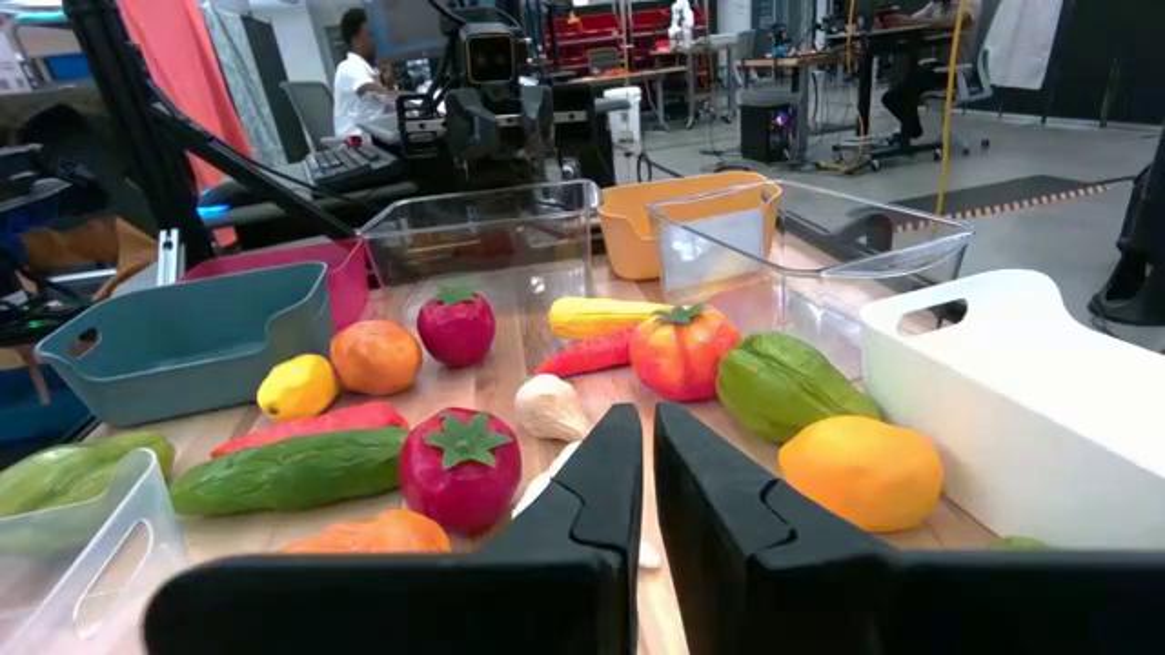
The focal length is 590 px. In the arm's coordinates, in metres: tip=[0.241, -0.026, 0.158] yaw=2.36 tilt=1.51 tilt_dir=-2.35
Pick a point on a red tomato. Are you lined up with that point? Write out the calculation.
Red tomato: at (461, 468)
Going straight down, the gripper lands: below the image
Gap right in the image ≈ -0.091 m
Gap up in the image ≈ 0.155 m
Image right, in the arm's axes = (cos(yaw), sin(yaw)) = (cos(2.36), sin(2.36)) = (-0.710, 0.704)
Image up, in the arm's axes = (-sin(yaw), cos(yaw)) = (-0.704, -0.710)
Move = gap right · image right + gap up · image up = -0.091 · (-0.710, 0.704) + 0.155 · (-0.704, -0.710) = (-0.045, -0.174) m
Goal = tip + move = (0.241, -0.026) + (-0.045, -0.174) = (0.196, -0.200) m
Length of the move = √((-0.045)² + (-0.174)²) = 0.180 m
Lined up (within 0.02 m)? 0.180 ≥ 0.02, so no
